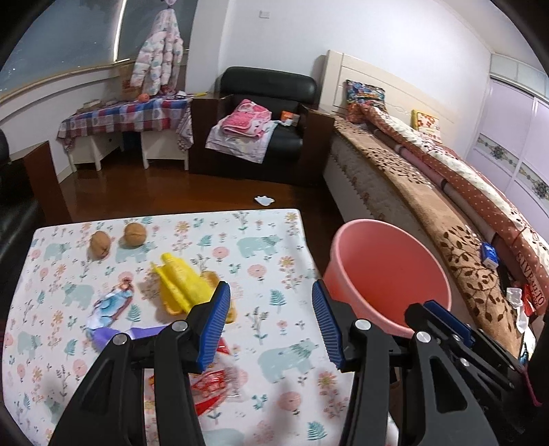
Could you estimate how far the blue-and-white wrapper seen at [110, 305] is from the camera? The camera is 0.175m from the blue-and-white wrapper seen at [110, 305].
Report the depth value at the crumpled yellow wrapper seen at [182, 281]. Roughly 0.206m from the viewpoint.
Distance between the red wrapper seen at [213, 384] and the surface at [258, 95] please ~1.803m
